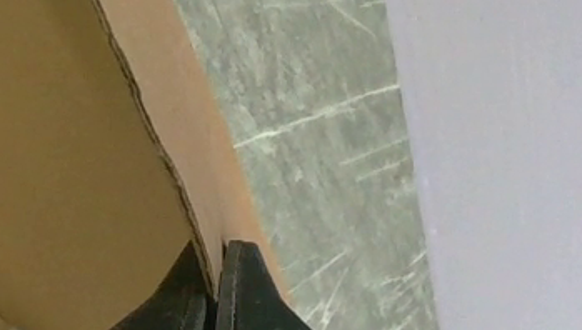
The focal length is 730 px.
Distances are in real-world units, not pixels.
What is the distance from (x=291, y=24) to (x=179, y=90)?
333mm

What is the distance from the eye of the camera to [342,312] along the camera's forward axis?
55.1cm

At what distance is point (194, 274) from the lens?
0.12 meters

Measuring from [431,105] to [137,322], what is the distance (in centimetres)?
49.1

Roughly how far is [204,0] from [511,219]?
0.32 m

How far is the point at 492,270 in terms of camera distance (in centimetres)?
61.6

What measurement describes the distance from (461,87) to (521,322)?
0.22m

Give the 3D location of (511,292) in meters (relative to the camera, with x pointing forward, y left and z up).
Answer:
(0.616, -0.183, -0.107)

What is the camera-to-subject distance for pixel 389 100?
1.823ft

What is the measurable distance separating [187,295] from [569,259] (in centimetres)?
51.2

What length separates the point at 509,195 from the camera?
56.6 cm

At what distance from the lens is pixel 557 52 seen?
18.96 inches

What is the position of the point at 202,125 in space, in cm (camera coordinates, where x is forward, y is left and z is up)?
(13.7, 1.7, 0.7)

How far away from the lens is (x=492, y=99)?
0.53m

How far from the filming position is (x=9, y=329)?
1.054 ft

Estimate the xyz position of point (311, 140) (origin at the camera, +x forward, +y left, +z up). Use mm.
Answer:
(488, -13, 16)

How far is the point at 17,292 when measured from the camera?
295 mm

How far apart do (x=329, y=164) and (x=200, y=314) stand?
411mm
